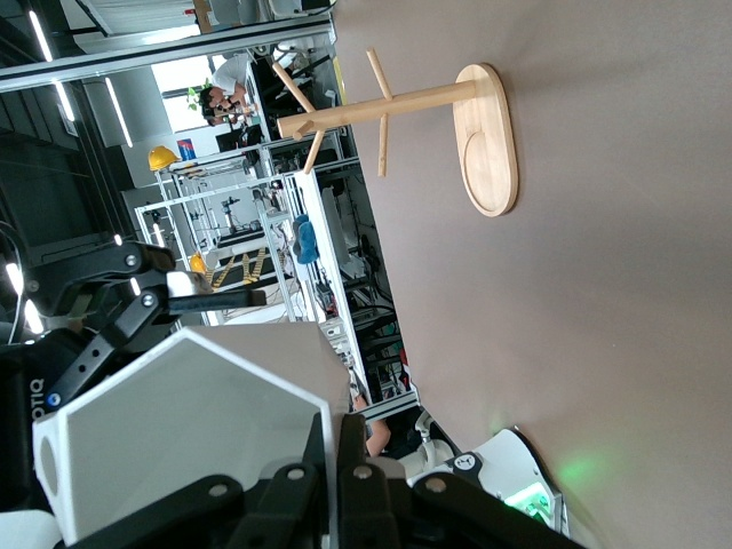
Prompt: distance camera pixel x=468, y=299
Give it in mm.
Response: 895 mm or so.

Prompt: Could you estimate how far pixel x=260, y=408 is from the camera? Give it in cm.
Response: Maybe 20.0 cm.

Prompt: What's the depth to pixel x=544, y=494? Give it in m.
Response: About 0.757 m.

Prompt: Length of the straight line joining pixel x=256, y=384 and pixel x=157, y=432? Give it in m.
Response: Straight line: 0.049 m.

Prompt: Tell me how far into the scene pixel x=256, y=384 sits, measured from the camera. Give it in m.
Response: It's about 0.200 m away.

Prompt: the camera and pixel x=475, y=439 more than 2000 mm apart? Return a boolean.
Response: false

